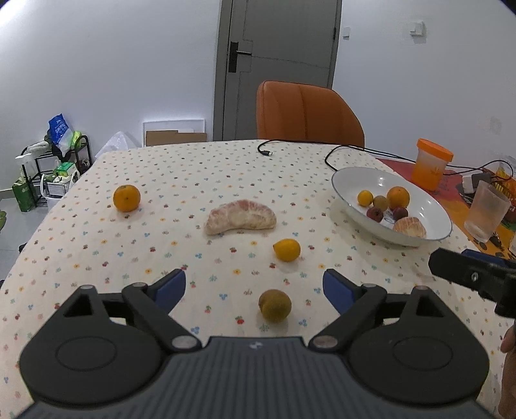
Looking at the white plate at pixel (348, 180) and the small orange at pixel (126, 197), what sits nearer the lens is the small orange.
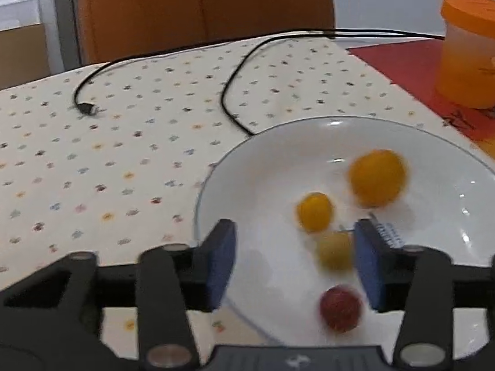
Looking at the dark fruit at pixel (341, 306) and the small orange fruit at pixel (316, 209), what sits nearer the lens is the dark fruit.
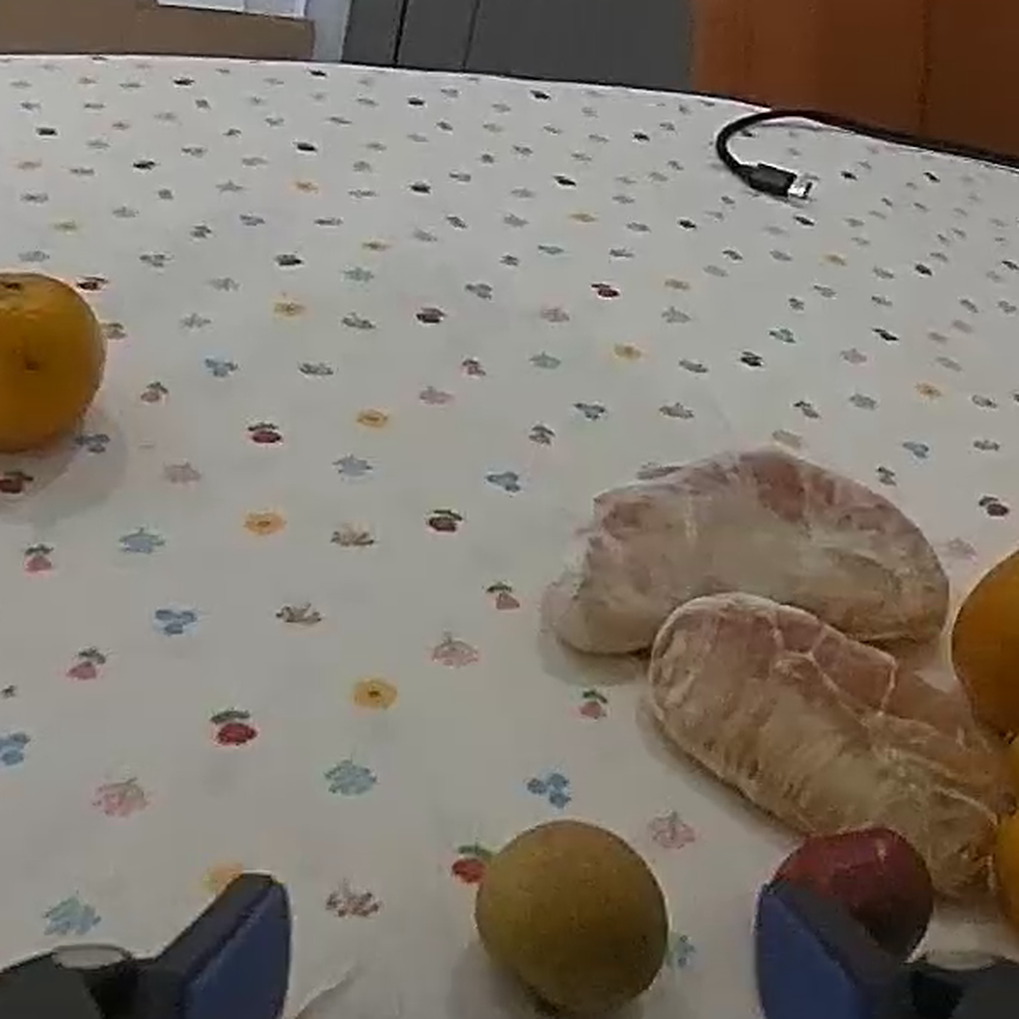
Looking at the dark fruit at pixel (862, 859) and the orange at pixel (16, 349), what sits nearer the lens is the dark fruit.
